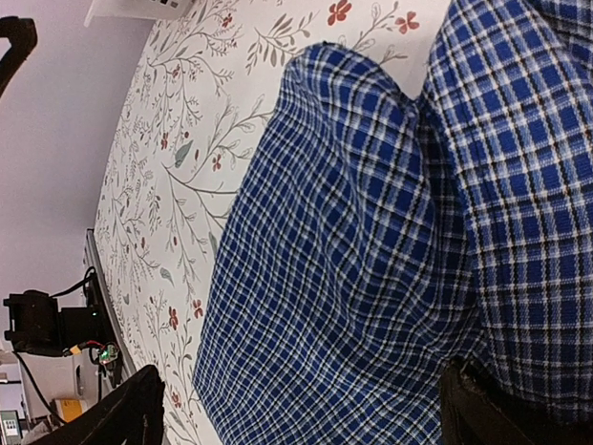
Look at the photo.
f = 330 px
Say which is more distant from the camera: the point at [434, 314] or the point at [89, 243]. the point at [89, 243]
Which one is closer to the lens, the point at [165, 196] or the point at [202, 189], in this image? the point at [202, 189]
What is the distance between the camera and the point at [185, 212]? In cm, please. 24.3 centimetres
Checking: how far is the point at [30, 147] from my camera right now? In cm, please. 40.8 centimetres
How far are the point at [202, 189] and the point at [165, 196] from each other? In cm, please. 6.8 centimetres
